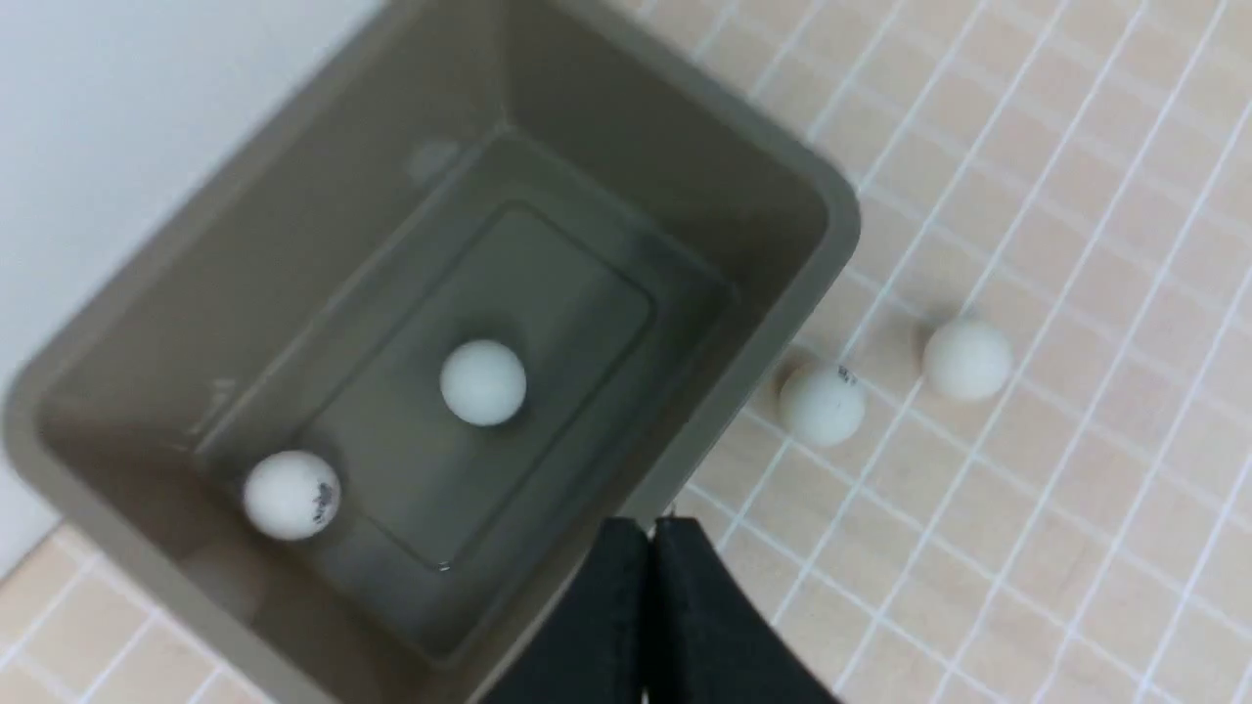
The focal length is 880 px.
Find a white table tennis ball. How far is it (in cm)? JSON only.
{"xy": [484, 374], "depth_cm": 39.8}
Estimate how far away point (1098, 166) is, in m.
0.513
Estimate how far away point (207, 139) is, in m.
0.326
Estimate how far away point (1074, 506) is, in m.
0.446
